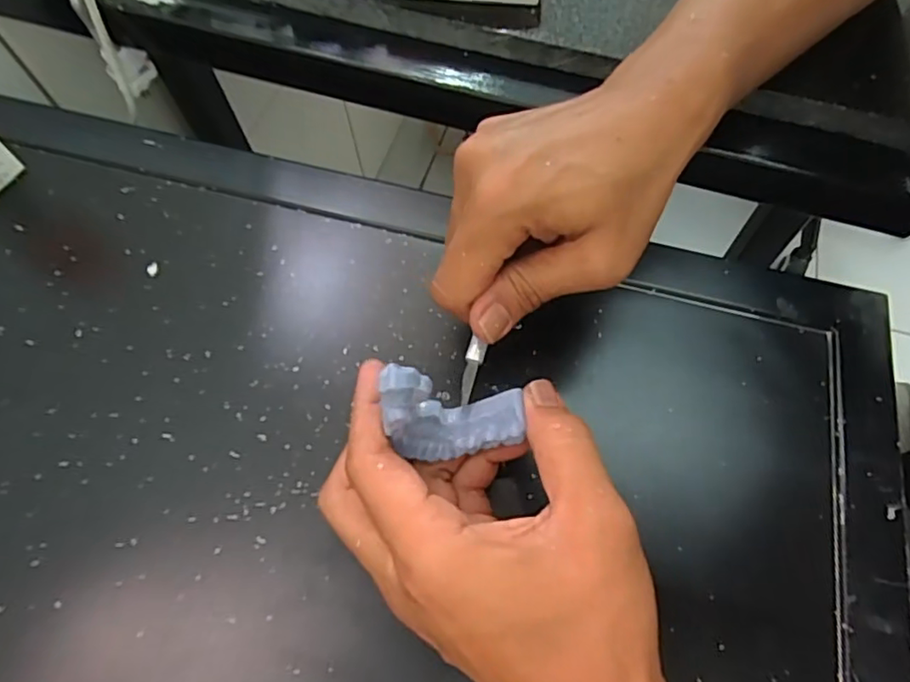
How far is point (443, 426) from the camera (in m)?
0.233
